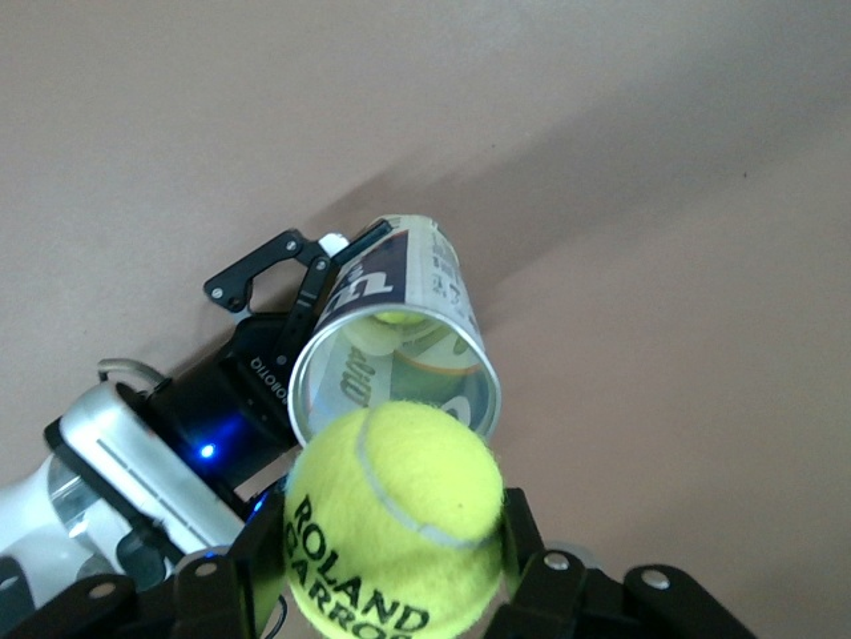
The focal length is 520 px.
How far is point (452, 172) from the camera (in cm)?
35.5
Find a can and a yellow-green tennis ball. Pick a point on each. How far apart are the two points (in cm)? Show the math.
Can: pixel (396, 336), depth ≈ 25.2 cm
Yellow-green tennis ball: pixel (394, 509), depth ≈ 12.7 cm
Offset across the image ≈ 4.0 cm
Depth offset = 25.2 - 12.7 = 12.5 cm
Straight-line distance = √(offset across the image² + depth offset²) = √(4.0² + 12.5²) = 13.1 cm
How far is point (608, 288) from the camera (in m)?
0.39
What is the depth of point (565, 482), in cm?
45.8
